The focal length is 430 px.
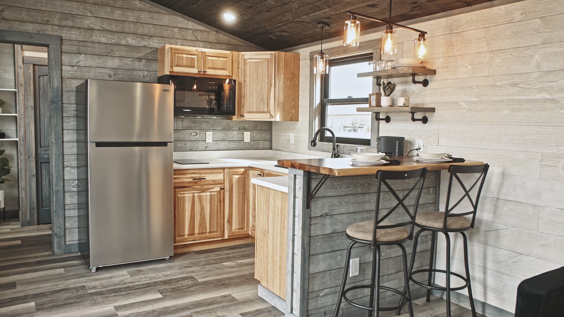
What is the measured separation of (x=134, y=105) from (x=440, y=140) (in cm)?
248

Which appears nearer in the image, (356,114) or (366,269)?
(366,269)

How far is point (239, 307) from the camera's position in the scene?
9.68ft

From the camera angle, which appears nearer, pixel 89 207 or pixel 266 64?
pixel 89 207

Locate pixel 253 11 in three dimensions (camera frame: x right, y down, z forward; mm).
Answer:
(-260, -1356, 3959)

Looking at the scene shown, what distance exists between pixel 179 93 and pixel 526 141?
2.99m

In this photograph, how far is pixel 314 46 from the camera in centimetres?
444

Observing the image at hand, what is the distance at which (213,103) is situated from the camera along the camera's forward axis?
4.38 m

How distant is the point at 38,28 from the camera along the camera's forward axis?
12.7 ft

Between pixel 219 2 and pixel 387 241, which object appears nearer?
pixel 387 241

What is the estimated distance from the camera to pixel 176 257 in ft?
13.2

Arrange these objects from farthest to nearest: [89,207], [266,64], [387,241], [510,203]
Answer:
[266,64] → [89,207] → [510,203] → [387,241]

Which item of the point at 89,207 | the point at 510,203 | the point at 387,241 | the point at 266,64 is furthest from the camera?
the point at 266,64

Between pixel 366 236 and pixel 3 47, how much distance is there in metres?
4.99

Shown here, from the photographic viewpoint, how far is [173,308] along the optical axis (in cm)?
292

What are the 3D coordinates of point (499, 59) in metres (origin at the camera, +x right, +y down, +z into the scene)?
(1.40, -0.64, 2.78)

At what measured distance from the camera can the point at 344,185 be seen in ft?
8.94

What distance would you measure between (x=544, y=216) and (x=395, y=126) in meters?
1.30

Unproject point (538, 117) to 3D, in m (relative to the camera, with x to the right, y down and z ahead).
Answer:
(1.55, -0.25, 2.60)

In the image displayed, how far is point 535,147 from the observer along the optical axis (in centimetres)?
262

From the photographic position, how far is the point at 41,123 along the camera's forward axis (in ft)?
17.2

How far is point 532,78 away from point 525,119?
0.25m

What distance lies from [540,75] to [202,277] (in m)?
2.80
